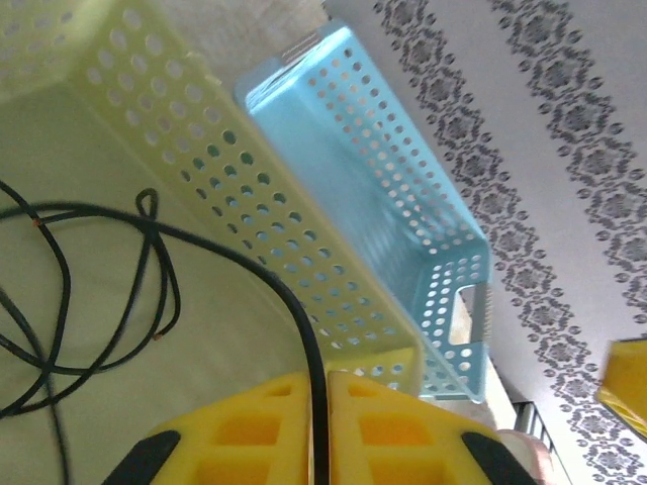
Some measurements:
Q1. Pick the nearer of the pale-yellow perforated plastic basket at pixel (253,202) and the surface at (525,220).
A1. The pale-yellow perforated plastic basket at pixel (253,202) is the nearer one.

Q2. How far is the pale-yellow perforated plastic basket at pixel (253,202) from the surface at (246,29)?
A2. ~0.238 m

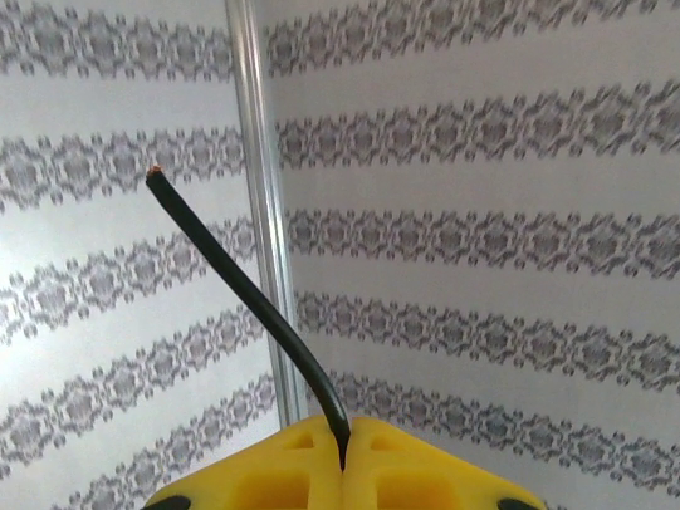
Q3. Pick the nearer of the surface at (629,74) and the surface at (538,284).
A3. The surface at (629,74) is the nearer one.

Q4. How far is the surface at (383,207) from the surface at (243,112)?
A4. ~0.259 m

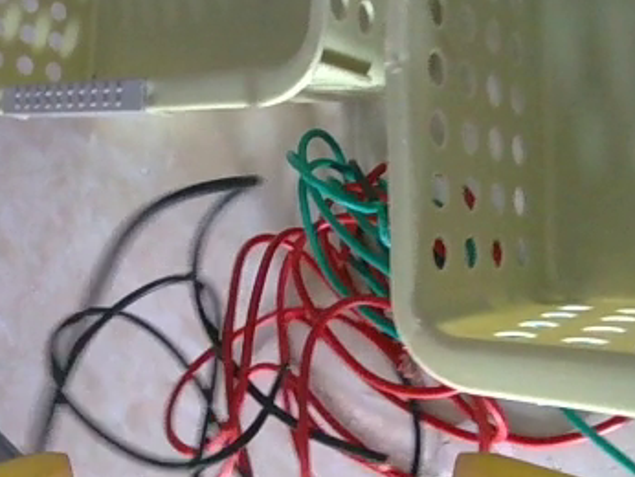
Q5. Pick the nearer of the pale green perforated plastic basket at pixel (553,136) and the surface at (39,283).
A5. The pale green perforated plastic basket at pixel (553,136) is the nearer one.

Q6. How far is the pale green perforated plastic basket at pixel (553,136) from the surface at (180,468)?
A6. ~0.208 m

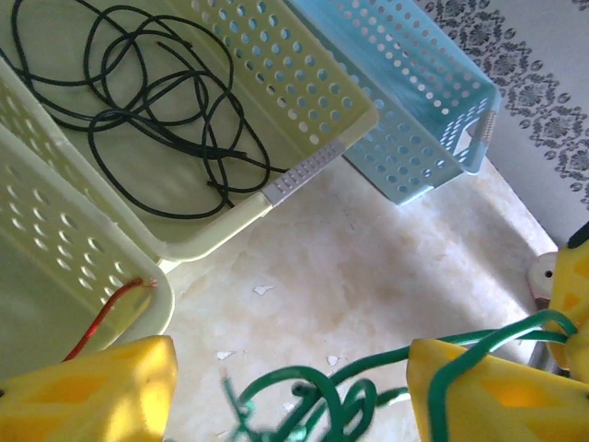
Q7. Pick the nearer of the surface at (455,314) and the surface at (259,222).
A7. The surface at (259,222) is the nearer one.

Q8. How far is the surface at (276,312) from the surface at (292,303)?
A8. ~0.015 m

